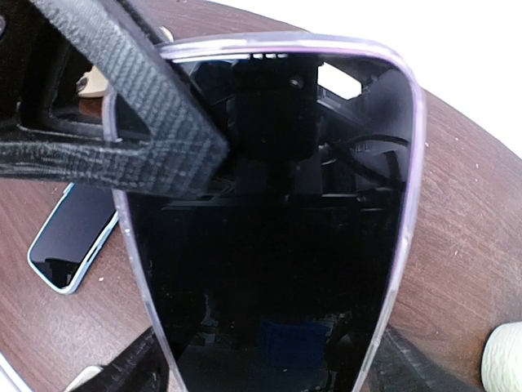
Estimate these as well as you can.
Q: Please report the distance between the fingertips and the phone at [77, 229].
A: About 24.7cm
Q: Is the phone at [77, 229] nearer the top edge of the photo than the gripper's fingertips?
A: Yes
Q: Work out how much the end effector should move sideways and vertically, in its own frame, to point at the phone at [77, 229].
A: Left by 19.7cm, down by 4.2cm
